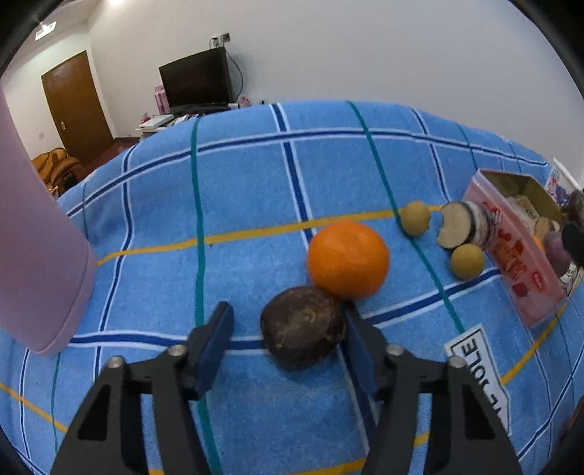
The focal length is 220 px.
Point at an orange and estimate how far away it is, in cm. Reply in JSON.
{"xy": [347, 259], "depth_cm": 10.8}
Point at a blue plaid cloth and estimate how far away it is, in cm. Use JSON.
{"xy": [272, 167], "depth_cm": 17.0}
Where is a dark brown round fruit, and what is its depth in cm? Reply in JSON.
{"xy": [301, 322], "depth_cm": 9.8}
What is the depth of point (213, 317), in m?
0.100
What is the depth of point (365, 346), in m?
0.079
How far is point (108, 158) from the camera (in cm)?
243.2
